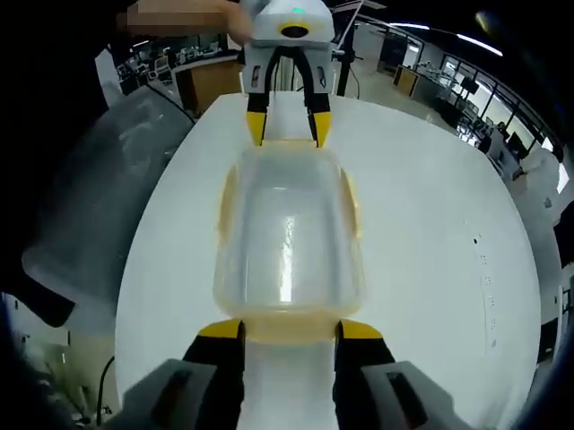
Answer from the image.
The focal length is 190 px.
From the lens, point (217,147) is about 0.307 m away.
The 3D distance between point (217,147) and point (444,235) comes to 0.425 m.
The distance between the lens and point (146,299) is 0.171 m.
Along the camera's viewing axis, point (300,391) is 0.137 m out.
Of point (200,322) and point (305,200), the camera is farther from point (305,200).
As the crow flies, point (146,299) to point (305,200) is 0.242 m.
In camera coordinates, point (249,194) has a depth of 0.244 m.
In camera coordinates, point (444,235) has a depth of 0.232 m.
